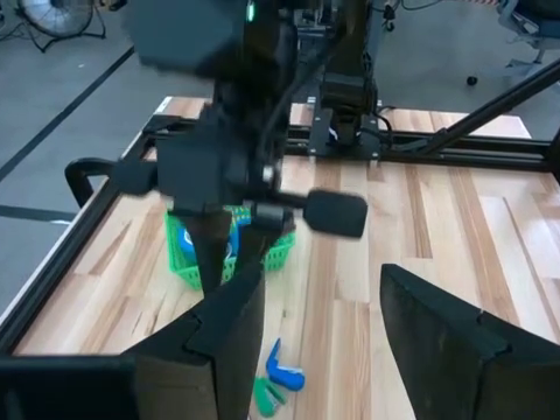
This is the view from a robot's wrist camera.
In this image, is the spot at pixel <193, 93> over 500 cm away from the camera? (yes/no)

no

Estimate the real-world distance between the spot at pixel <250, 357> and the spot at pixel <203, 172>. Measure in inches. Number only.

5.9

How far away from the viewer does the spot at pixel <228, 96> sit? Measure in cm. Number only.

25.0

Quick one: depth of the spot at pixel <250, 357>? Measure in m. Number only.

0.083

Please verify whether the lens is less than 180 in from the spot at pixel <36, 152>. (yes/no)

yes

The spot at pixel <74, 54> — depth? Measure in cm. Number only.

327.1

